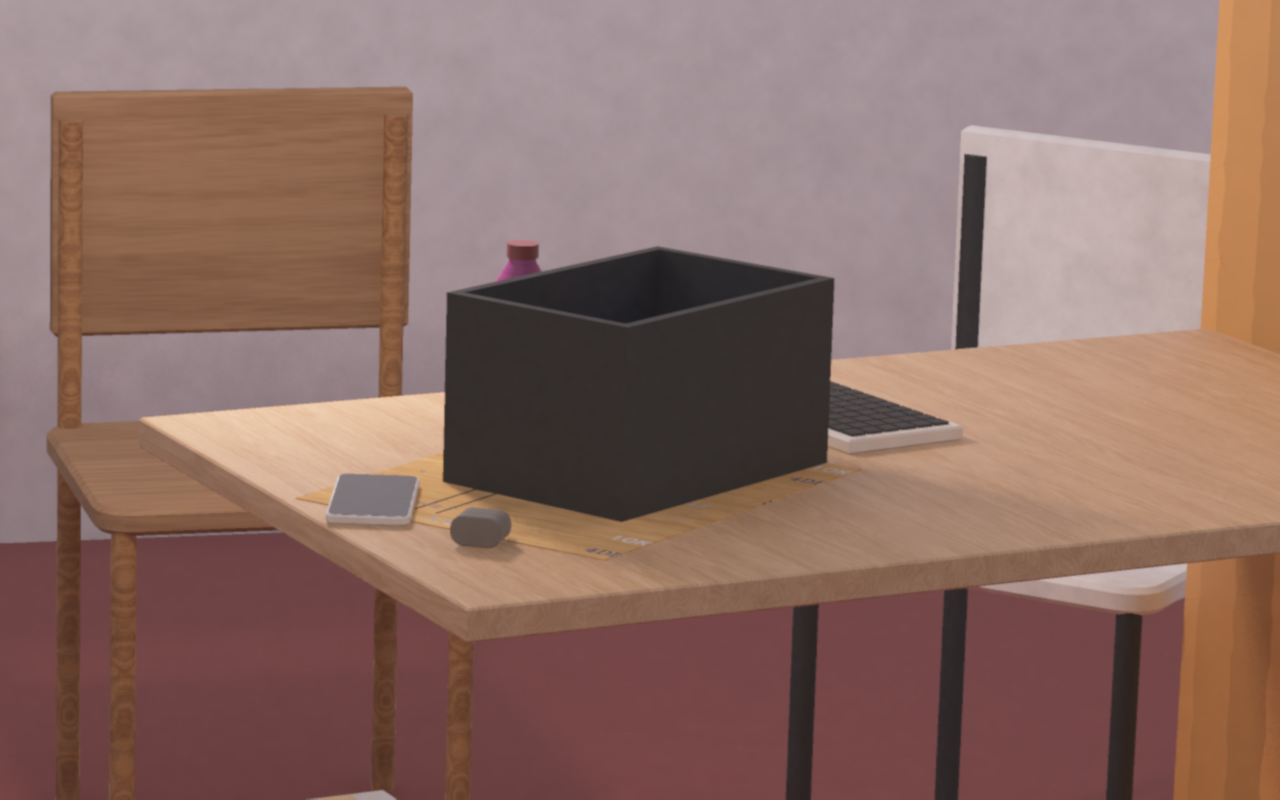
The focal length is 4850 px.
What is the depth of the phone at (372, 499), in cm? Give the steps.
Real size ≈ 7.1 cm
Endpoints: (331, 498), (414, 501)
Size in pixels = √((414 − 331)² + (501 − 498)²) = 83 px
Depth = focal length × real size / size in pixels = 4850 × 7.1 / 83 = 414.9 cm
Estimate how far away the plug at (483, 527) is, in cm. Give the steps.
Real size ≈ 4.9 cm
Endpoints: (451, 524), (510, 530)
Size in pixels = √((510 − 451)² + (530 − 524)²) = 59 px
Depth = focal length × real size / size in pixels = 4850 × 4.9 / 59 = 402.8 cm
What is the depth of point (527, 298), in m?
4.291
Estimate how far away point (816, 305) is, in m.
4.313
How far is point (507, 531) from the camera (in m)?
4.051
